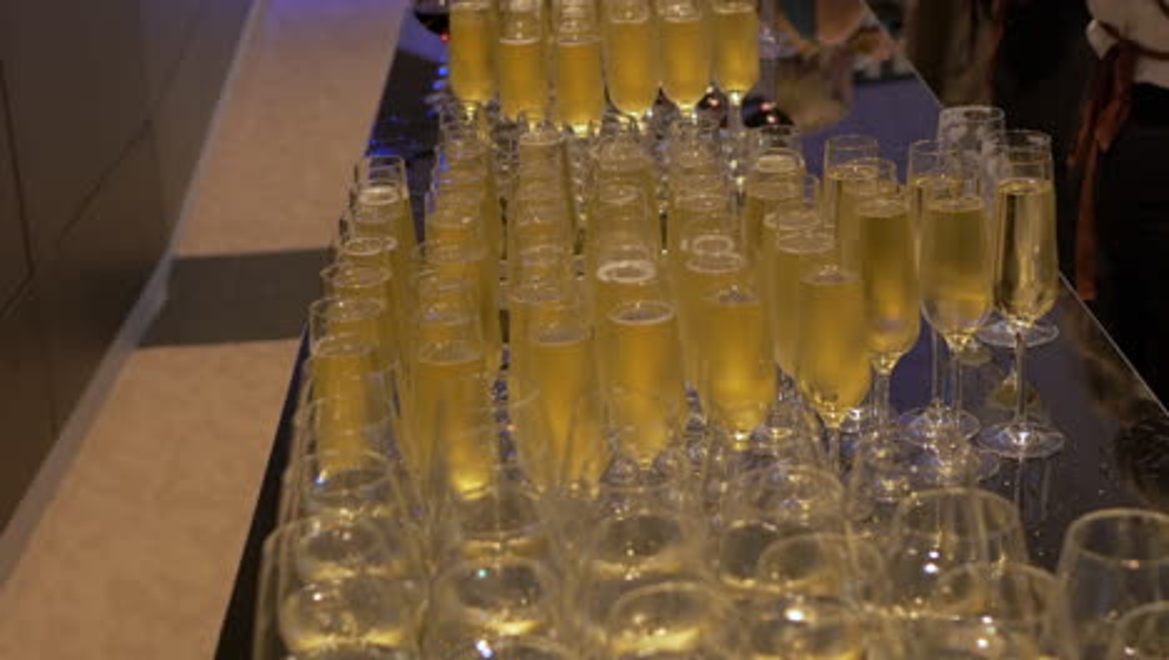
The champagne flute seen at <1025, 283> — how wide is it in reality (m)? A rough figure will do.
0.04 m

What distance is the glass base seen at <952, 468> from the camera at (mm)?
1643 mm

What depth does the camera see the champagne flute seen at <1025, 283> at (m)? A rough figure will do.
1.77 m

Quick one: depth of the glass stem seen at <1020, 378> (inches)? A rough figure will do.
72 in

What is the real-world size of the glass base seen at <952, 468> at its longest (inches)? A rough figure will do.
2 in

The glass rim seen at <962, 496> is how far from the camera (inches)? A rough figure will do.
54 in

